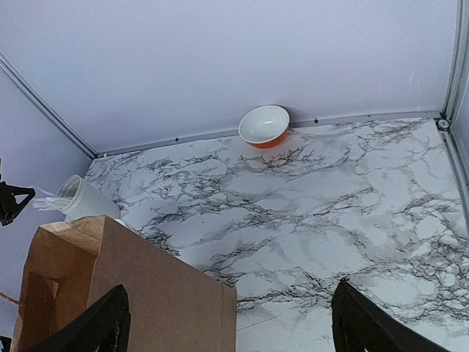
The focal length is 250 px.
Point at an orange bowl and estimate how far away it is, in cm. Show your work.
Pixel: (262, 128)
Edges: (238, 127), (287, 127)
Apparent size = 287 − 238 = 49 px
Real size ≈ 11.2 cm
Depth = focal length × real size / apparent size = 250 × 11.2 / 49 = 57.1 cm
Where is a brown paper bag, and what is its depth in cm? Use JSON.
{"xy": [183, 311], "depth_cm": 24.5}
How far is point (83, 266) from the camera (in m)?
0.264
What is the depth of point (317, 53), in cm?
44.1
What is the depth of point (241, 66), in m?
0.509
